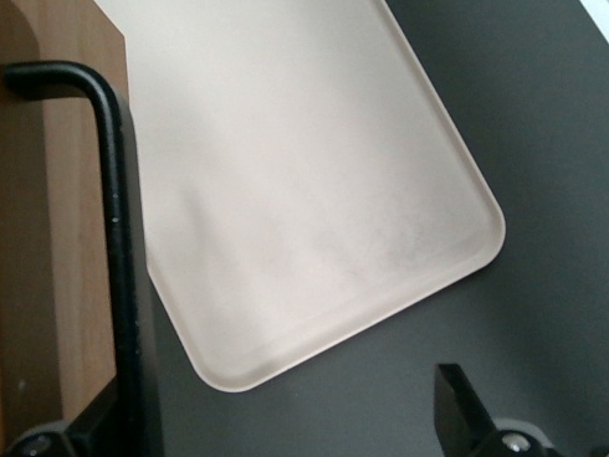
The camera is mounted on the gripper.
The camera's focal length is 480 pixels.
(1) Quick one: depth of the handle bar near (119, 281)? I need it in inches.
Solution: 4.8 inches.
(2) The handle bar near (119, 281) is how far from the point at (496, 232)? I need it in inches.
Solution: 13.0 inches.
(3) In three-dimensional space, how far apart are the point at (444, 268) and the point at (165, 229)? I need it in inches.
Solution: 9.0 inches.
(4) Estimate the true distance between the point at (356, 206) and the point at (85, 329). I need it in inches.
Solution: 10.0 inches.
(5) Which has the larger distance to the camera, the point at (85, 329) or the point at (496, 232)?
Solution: The point at (496, 232).
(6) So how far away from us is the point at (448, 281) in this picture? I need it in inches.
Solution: 15.2 inches.
